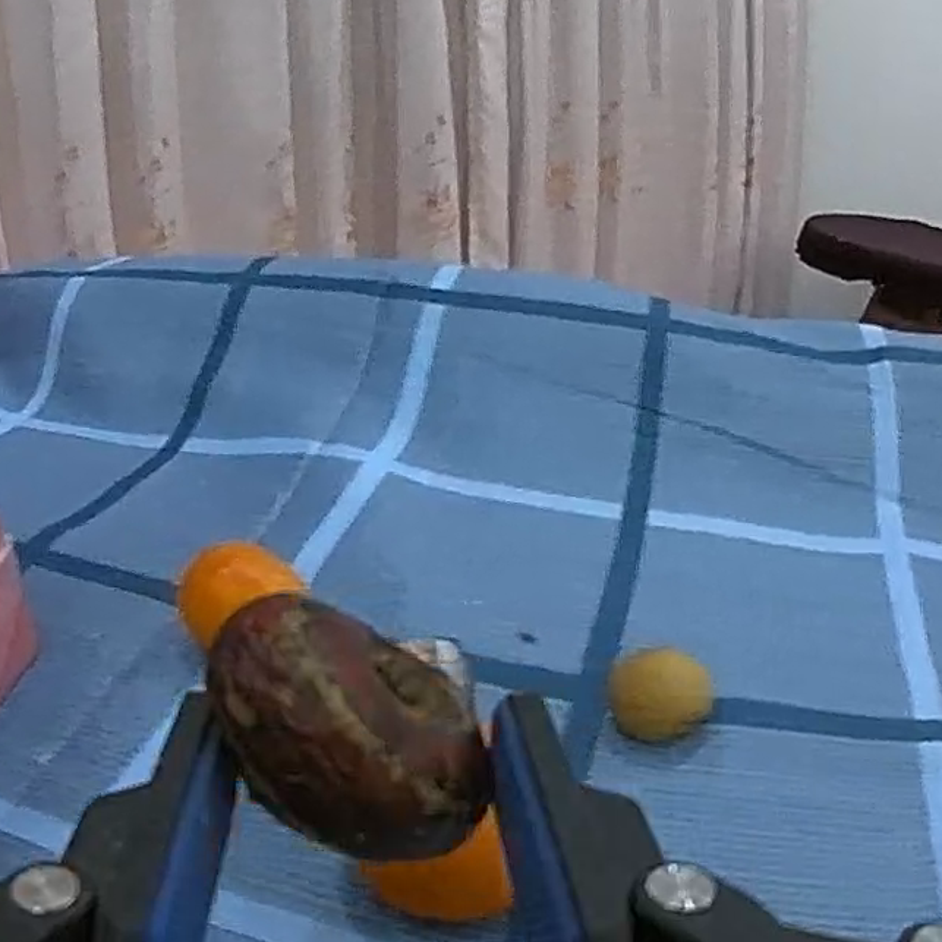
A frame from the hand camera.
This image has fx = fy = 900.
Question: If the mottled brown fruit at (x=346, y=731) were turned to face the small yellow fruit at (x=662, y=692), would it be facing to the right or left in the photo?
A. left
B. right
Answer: B

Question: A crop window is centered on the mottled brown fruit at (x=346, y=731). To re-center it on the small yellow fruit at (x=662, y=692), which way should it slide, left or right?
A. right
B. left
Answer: A

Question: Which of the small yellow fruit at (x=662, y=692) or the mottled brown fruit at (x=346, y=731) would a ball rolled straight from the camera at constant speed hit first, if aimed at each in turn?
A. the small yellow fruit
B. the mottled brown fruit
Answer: B

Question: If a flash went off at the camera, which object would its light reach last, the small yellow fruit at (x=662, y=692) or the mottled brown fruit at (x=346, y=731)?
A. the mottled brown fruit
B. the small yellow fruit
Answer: B

